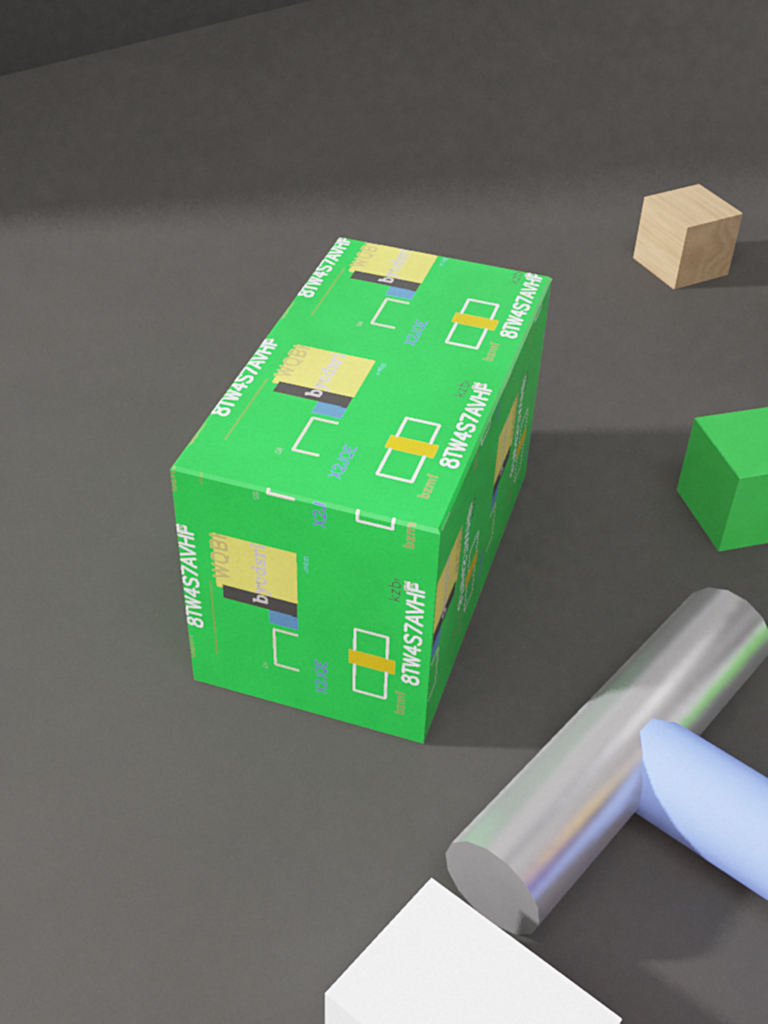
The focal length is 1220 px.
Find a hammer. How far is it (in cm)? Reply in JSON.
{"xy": [630, 772], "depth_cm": 29.4}
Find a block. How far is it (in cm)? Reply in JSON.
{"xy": [687, 236], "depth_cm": 49.1}
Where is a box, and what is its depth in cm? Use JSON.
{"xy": [361, 485], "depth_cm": 28.6}
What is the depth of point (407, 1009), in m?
0.247
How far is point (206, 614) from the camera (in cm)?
32.0
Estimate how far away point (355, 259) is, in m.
0.365
